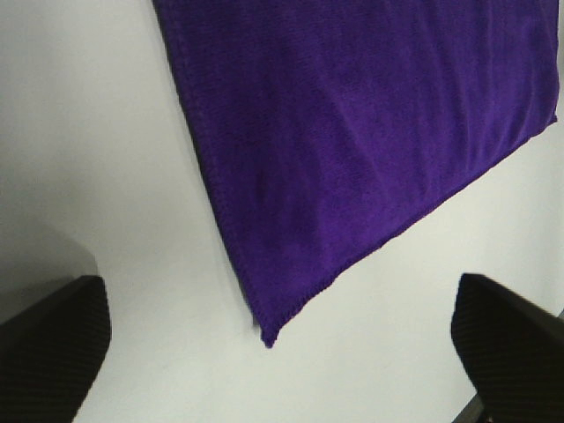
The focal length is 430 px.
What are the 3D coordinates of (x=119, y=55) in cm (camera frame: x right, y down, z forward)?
(-4.1, -3.5, 11.2)

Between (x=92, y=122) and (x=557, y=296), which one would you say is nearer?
(x=92, y=122)

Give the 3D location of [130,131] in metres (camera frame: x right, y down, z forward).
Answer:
(-0.040, -0.016, 0.117)

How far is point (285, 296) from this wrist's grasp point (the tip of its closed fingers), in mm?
45

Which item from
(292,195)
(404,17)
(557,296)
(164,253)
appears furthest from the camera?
(557,296)

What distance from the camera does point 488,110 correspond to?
26.5 cm

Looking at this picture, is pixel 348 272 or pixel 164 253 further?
pixel 348 272

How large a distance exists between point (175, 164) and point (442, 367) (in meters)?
0.229

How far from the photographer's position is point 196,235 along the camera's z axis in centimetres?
13.6

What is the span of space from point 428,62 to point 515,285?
22.5cm

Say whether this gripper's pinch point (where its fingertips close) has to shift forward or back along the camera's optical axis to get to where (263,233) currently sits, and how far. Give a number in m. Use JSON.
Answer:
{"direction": "forward", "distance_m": 0.032}

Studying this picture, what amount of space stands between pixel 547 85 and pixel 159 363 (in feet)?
1.085

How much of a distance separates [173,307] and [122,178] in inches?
1.72

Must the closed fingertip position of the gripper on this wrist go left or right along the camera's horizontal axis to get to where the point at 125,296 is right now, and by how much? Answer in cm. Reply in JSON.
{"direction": "left", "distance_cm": 4.4}

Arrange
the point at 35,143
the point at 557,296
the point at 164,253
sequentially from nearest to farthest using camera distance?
1. the point at 35,143
2. the point at 164,253
3. the point at 557,296

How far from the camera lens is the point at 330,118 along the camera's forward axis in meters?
0.167

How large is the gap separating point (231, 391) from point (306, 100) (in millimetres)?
107

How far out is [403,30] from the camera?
0.194 meters

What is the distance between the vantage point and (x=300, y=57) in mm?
152

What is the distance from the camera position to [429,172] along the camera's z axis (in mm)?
226

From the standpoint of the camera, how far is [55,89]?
0.104m

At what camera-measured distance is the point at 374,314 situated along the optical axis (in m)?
0.210

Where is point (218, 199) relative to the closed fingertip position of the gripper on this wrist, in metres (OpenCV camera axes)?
(-0.020, -0.029, 0.018)

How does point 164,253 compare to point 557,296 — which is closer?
point 164,253

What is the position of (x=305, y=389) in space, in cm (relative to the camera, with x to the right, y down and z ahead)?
(1.0, 8.2, 18.3)

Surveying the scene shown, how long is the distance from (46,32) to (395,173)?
6.03 inches

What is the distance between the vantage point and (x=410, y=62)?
20.1 centimetres
